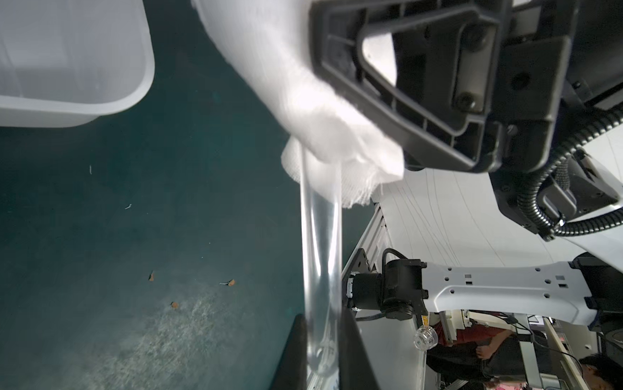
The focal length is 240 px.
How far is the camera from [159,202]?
8.90 inches

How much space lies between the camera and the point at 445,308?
38.2 centimetres

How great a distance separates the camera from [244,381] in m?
0.264

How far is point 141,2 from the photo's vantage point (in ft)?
0.585

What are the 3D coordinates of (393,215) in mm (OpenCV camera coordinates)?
(248, 57, 717)

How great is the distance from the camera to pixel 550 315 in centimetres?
31.8

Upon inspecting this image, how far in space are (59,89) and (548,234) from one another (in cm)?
37.8

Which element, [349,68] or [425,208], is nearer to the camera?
[349,68]

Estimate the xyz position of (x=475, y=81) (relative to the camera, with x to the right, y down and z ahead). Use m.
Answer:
(0.061, -0.039, 0.087)

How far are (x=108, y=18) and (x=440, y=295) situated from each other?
19.72 inches

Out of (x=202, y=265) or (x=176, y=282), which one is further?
(x=202, y=265)

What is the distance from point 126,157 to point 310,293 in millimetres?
211

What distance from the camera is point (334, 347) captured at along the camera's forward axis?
9.3 centimetres

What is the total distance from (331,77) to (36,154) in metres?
0.220

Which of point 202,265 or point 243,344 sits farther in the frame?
point 243,344

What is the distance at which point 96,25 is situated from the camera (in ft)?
0.651

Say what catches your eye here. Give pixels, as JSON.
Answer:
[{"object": "clear test tube", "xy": [320, 253]}]

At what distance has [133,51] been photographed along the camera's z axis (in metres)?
0.179
